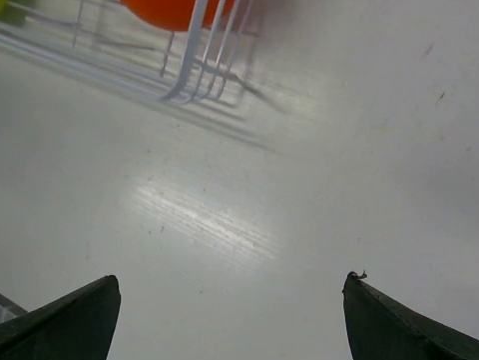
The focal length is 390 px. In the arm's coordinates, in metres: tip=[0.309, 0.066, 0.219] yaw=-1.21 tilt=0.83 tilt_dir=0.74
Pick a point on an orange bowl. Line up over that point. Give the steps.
Orange bowl: pixel (168, 18)
Spot straight below the gripper: (330, 231)
Gap right in the image ≈ -0.108 m
Gap up in the image ≈ 0.162 m
Image right, in the arm's axes = (cos(yaw), sin(yaw)) = (cos(-1.21), sin(-1.21)) = (0.353, -0.936)
Image up, in the arm's axes = (-sin(yaw), cos(yaw)) = (0.936, 0.353)
Move = gap right × image right + gap up × image up = -0.108 × (0.353, -0.936) + 0.162 × (0.936, 0.353) = (0.114, 0.158) m
Target = tip + move = (0.309, 0.066) + (0.114, 0.158) = (0.423, 0.224) m
Length of the move = √(0.114² + 0.158²) = 0.195 m
Lined up before the move (within 0.02 m)? 0.195 ≥ 0.02, so no
